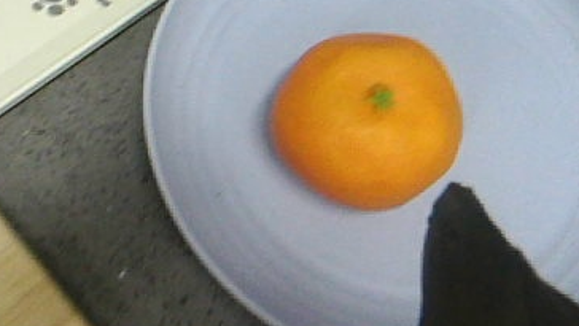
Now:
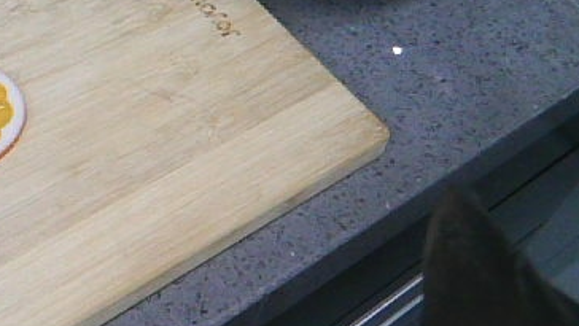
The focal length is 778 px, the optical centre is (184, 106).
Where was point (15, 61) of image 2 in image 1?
out of view
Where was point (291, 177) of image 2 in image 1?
out of view
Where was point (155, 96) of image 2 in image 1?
out of view
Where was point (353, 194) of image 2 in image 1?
out of view
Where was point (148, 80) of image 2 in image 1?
out of view
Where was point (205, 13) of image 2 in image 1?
out of view
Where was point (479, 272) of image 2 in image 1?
on the gripper
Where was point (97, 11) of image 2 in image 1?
out of view
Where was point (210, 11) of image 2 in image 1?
out of view
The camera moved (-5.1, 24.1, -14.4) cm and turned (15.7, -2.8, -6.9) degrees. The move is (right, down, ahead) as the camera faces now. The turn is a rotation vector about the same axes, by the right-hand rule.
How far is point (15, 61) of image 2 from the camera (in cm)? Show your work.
Match in image 1: out of view, so can't triangulate
Estimated depth ≈ 36.1 cm
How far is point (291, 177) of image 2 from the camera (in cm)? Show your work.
Match in image 1: out of view, so can't triangulate
Estimated depth ≈ 32.9 cm
